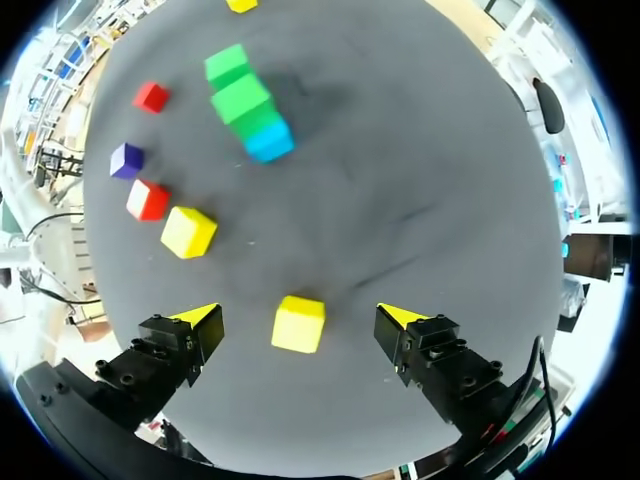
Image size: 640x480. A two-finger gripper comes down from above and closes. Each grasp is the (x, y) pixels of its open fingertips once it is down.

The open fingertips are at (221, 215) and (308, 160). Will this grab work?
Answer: No

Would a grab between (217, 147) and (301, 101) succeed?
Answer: Yes

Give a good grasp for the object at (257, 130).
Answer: [[226, 143], [289, 104]]

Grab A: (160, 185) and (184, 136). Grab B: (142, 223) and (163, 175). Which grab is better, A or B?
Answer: B

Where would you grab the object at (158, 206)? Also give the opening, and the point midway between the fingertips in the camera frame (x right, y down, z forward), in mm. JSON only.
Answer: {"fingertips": [[145, 224], [164, 178]], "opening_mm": 53, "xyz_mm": [-151, -31, 169]}

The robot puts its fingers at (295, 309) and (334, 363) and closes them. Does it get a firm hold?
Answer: No

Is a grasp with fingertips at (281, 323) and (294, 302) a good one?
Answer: No

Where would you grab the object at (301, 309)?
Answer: [[267, 310], [336, 324]]

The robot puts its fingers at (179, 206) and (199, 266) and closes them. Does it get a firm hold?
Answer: Yes

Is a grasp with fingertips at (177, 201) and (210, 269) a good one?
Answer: Yes

